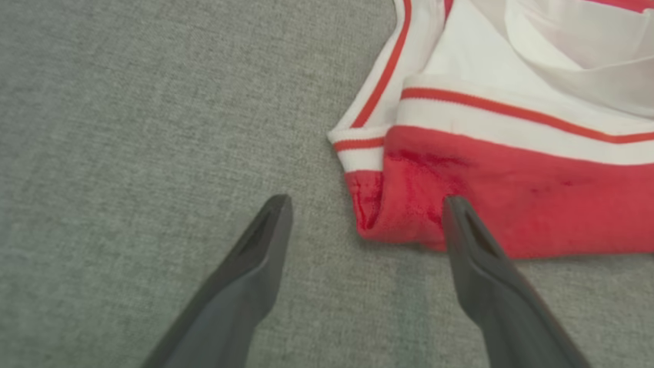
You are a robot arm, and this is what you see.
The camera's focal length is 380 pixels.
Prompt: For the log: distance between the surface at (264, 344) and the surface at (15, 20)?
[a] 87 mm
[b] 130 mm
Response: [b] 130 mm

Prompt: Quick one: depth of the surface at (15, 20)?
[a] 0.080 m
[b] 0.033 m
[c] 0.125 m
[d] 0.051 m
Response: [c] 0.125 m

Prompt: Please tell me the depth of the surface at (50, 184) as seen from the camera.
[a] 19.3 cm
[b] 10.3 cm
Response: [b] 10.3 cm

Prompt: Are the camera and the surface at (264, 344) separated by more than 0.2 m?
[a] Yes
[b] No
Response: [b] No

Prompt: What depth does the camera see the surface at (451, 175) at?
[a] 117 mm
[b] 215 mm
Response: [a] 117 mm

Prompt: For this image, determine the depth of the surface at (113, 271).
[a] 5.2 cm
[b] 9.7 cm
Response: [b] 9.7 cm

